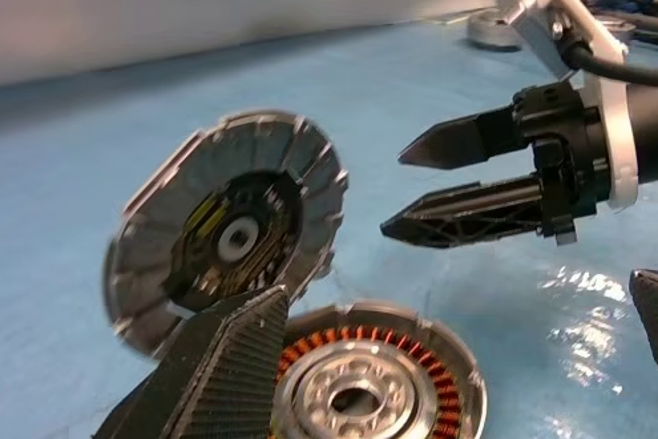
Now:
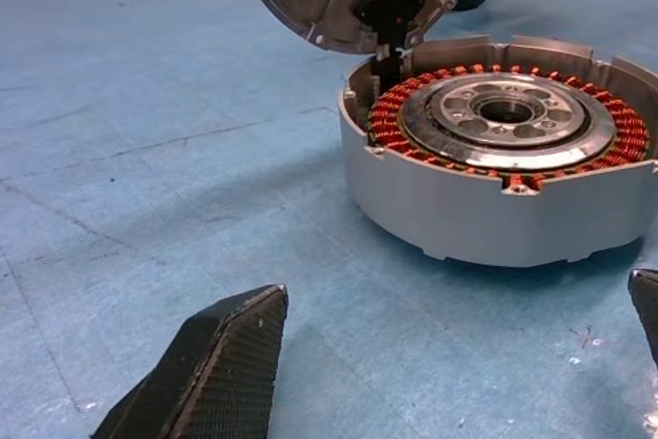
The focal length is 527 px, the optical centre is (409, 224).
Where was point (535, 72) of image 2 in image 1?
[374, 334]
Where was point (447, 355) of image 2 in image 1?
out of view
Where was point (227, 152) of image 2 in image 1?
hidden
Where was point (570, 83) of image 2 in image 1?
[402, 345]
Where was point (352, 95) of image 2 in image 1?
hidden
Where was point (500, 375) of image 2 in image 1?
out of view
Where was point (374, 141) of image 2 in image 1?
out of view
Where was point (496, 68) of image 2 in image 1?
[344, 333]
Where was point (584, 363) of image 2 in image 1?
out of view
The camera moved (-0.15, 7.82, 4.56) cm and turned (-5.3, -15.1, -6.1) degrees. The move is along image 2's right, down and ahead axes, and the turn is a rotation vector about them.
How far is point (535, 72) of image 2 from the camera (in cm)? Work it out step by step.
Match in image 1: (374, 334)
Lens distortion: small
With the camera's turn undone = (374, 334) rotated by (5.3, 15.1, 6.1) degrees = (505, 288)
Disparity in y = 288 - 72 = 216 px
Pixels from centre = 288 - 224 = 64 px
Depth = (focal length * move down - pixels from centre * move ahead) / disparity = (527 * 7.82 - 64 * 4.56) / 216 = (4121.14 - 291.84) / 216 = 3829.3 / 216 = 17.7 cm
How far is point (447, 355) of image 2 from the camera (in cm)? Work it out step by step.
Match in image 1: out of view, so can't triangulate
Depth ≈ 11.6 cm
